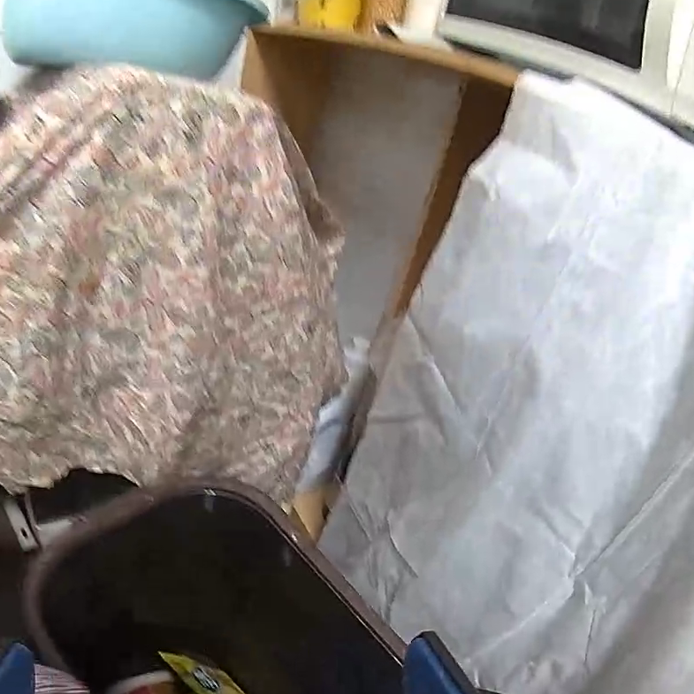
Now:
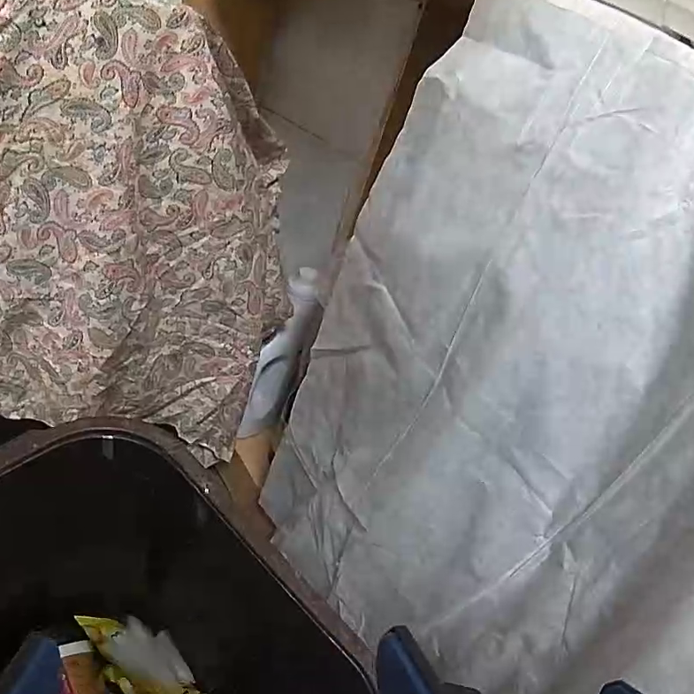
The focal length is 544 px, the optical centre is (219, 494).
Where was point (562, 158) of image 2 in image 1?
[583, 257]
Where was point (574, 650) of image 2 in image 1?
[593, 672]
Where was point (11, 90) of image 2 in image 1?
[110, 177]
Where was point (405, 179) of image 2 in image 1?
[452, 273]
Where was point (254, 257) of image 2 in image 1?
[316, 331]
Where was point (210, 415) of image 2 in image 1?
[272, 473]
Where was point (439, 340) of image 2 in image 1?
[482, 413]
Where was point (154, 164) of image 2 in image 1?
[232, 248]
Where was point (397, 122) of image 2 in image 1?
[442, 212]
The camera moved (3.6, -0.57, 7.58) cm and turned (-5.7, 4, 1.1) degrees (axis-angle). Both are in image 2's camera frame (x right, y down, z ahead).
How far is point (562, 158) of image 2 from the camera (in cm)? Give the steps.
In image 1: (583, 257)
Lens distortion: too large to triangulate
Depth by eye ≈ 25.2 cm
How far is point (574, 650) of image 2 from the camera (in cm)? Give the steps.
In image 1: (593, 672)
Lens distortion: too large to triangulate
Depth by eye ≈ 33.9 cm
